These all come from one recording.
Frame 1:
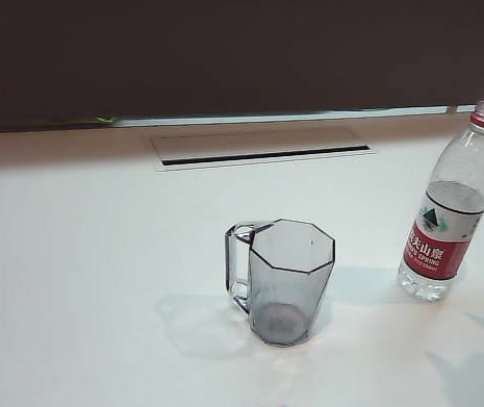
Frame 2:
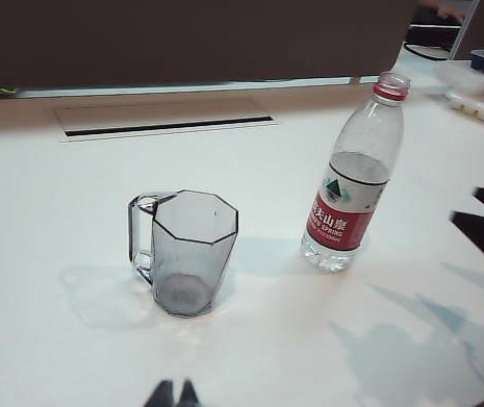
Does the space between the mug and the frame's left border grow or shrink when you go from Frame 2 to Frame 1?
grow

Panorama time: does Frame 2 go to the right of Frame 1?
yes

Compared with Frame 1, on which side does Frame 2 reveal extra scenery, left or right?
right

